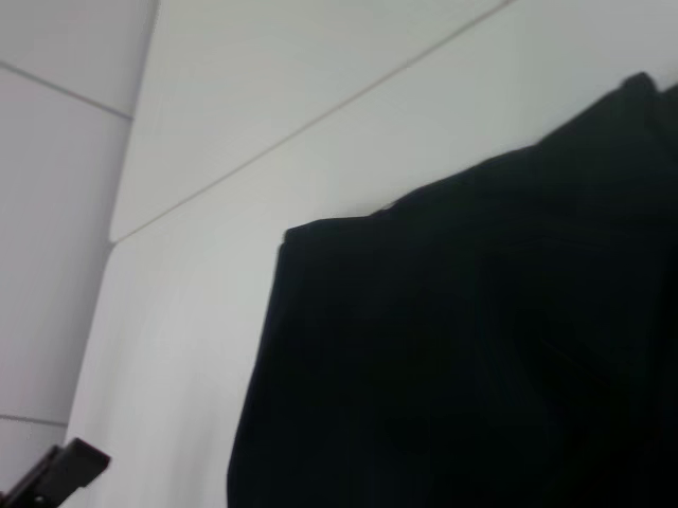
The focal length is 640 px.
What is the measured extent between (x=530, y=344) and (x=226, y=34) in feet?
1.691

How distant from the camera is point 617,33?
0.915 ft

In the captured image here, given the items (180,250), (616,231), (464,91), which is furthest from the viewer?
(180,250)

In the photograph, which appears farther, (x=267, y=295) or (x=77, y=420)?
(x=77, y=420)

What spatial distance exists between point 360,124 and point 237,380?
0.628 ft

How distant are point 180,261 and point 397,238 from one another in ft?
1.015

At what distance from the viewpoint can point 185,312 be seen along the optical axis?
539mm

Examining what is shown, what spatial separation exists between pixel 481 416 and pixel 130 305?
47.4 cm

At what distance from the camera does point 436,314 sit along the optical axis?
0.940 ft

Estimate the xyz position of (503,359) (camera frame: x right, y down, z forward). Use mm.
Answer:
(62, 41, 253)

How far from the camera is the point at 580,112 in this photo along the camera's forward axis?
0.836ft

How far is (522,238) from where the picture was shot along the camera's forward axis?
262mm

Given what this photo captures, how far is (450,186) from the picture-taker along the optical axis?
307 mm

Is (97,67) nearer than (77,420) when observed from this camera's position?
No

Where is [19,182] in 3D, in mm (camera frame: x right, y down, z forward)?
(-372, -84, 741)

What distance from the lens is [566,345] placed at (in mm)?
238

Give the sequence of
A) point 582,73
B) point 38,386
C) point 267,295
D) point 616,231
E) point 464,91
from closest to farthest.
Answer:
1. point 616,231
2. point 582,73
3. point 464,91
4. point 267,295
5. point 38,386

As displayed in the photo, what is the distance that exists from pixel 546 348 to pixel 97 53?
2.492ft

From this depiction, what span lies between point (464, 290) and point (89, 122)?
0.669m

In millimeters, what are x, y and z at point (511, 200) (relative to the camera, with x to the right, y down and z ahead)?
(71, -24, 274)

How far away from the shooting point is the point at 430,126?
0.358 metres

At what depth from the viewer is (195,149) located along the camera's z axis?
2.066ft

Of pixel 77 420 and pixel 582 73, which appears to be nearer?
pixel 582 73
